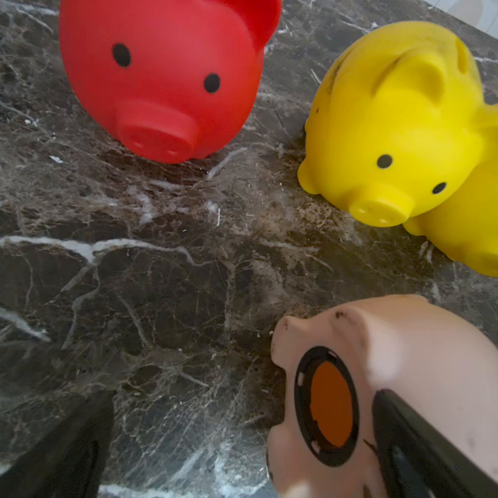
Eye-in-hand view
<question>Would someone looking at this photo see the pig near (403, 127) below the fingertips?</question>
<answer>no</answer>
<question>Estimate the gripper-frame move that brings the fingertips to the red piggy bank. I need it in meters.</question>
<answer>left: 0.030, up: 0.100, forward: 0.068</answer>
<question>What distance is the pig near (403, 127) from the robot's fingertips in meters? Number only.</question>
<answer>0.143</answer>
